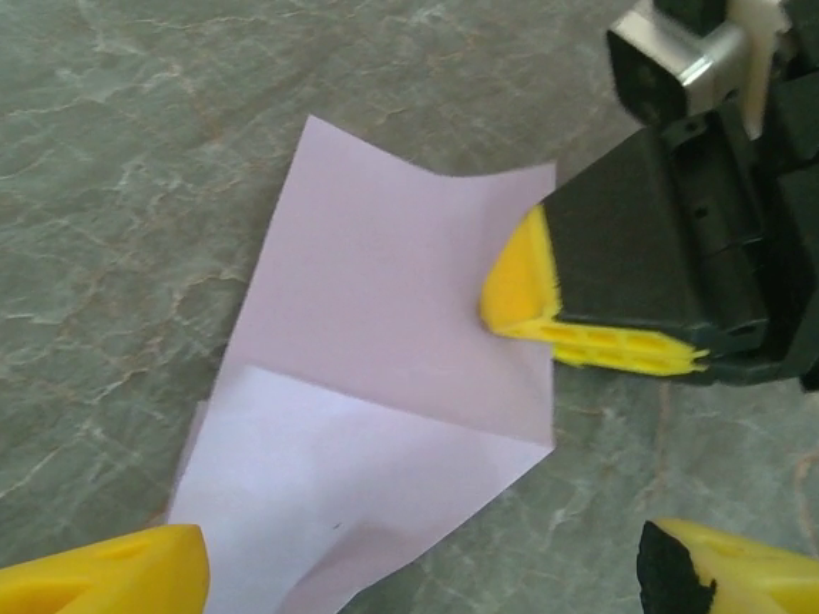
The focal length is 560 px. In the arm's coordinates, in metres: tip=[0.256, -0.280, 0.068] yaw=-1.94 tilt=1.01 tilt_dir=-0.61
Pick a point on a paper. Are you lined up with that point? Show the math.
Paper: pixel (369, 419)
Spot straight below the gripper: (342, 587)
Gap right in the image ≈ 0.004 m
Gap up in the image ≈ 0.043 m
Image right, in the arm's axes = (cos(yaw), sin(yaw)) = (cos(-1.94), sin(-1.94)) = (-0.361, -0.933)
Image up, in the arm's axes = (-sin(yaw), cos(yaw)) = (0.933, -0.361)
Move = gap right × image right + gap up × image up = 0.004 × (-0.361, -0.933) + 0.043 × (0.933, -0.361) = (0.039, -0.019) m
Goal = tip + move = (0.256, -0.280) + (0.039, -0.019) = (0.295, -0.299) m
Distance to move = √(0.039² + (-0.019)²) = 0.043 m
Lined up (within 0.02 m)? 0.043 ≥ 0.02, so no
